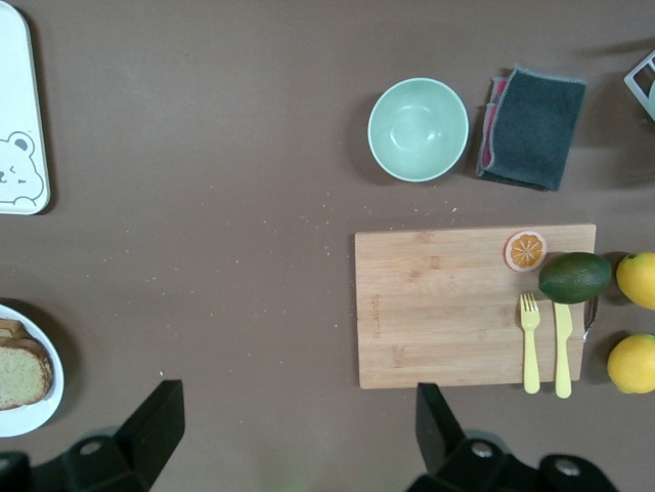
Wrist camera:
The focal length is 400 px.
The point at 624,295 has a depth from the camera of 57.0 centimetres.
The point at 254,369 has a depth from the camera of 61.1 centimetres.
The point at 410,144 has a depth from the camera of 51.7 centimetres.
The point at 627,31 has a depth from the camera of 49.4 centimetres.
The point at 309,330 has a depth from the camera of 59.4 centimetres.
The point at 144,147 has a depth from the camera of 53.9 centimetres.
Relative to the camera, the point at 105,408 sits at a depth of 63.4 centimetres.
The estimated distance from the point at 624,295 to the point at 105,408 is 81.6 centimetres.
